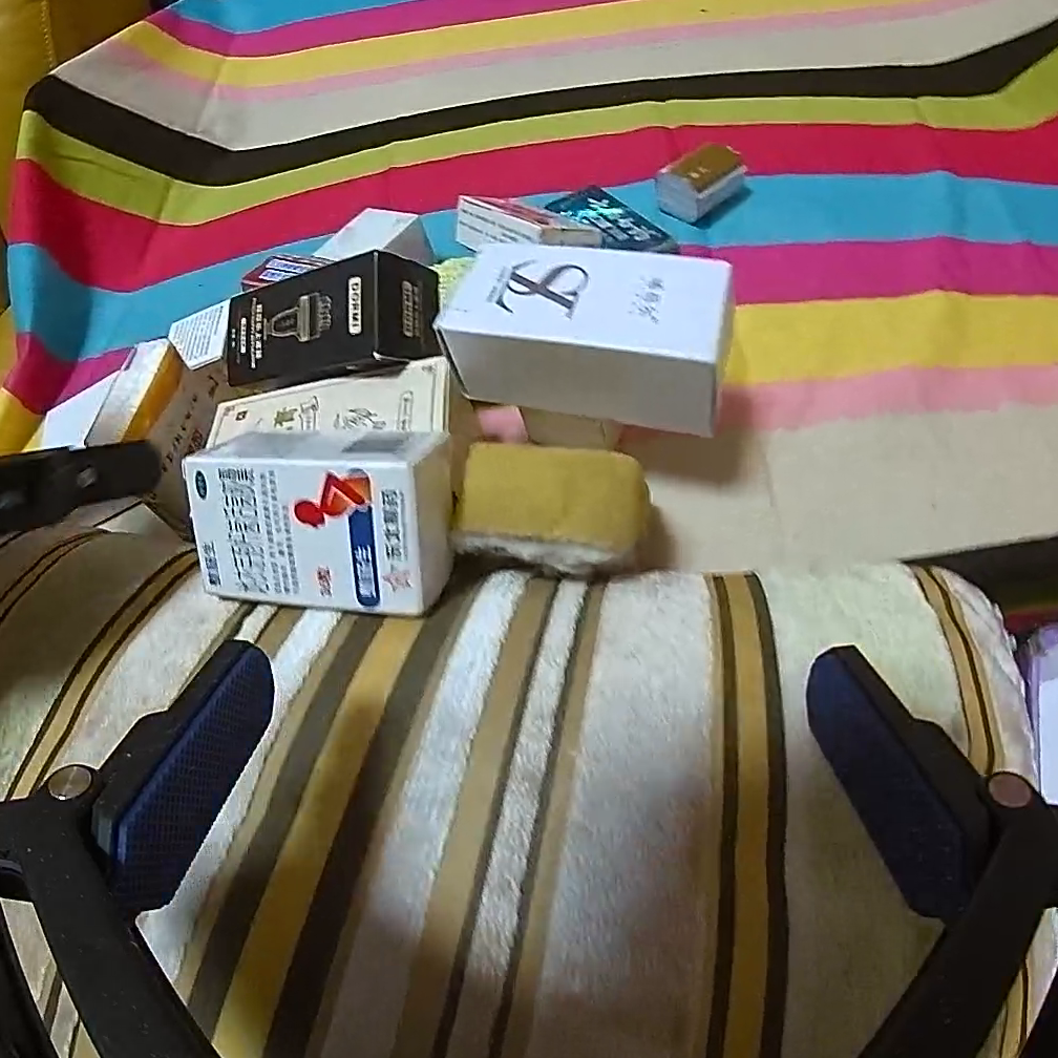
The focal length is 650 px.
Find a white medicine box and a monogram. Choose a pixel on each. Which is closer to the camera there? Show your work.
White medicine box: at (323, 525), depth ≈ 15.1 cm
Monogram: at (553, 290), depth ≈ 18.5 cm
Comparison: 15.1 < 18.5
Answer: white medicine box
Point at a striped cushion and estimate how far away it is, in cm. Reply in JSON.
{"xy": [548, 783], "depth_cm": 11.3}
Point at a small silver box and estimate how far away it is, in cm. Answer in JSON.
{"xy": [701, 181], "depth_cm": 28.4}
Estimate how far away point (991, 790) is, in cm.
6.1
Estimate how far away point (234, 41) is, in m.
0.48
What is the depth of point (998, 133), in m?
0.32
